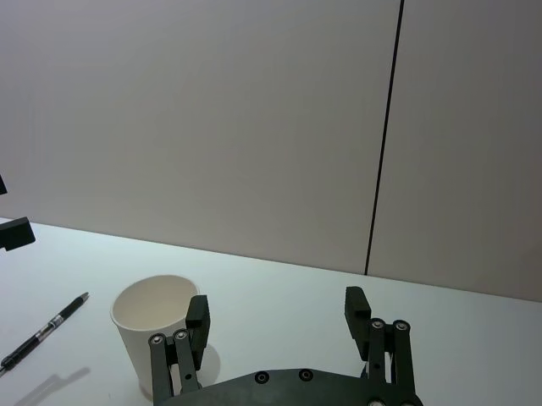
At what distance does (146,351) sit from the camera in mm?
320

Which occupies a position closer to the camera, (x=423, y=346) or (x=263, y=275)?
(x=423, y=346)

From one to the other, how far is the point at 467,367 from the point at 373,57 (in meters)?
0.409

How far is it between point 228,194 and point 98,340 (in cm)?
29.0

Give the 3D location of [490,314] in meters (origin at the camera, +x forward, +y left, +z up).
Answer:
(0.483, -0.323, -0.162)

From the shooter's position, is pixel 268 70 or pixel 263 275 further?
pixel 263 275

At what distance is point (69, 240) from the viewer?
0.667 metres

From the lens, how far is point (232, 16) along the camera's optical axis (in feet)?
1.490

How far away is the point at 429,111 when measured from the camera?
434 mm

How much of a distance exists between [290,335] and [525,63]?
44.1cm

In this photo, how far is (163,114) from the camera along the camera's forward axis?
1.803 ft

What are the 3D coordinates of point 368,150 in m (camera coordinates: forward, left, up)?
(0.479, -0.143, 0.077)

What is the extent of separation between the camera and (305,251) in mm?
587

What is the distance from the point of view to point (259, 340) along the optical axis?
449mm

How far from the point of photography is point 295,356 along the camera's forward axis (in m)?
0.427

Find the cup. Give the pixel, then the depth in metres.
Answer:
[152,317], 0.385 metres

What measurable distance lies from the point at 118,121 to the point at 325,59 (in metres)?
0.367

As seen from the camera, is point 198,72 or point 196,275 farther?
point 196,275

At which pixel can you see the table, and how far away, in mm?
(276, 313), 492 mm
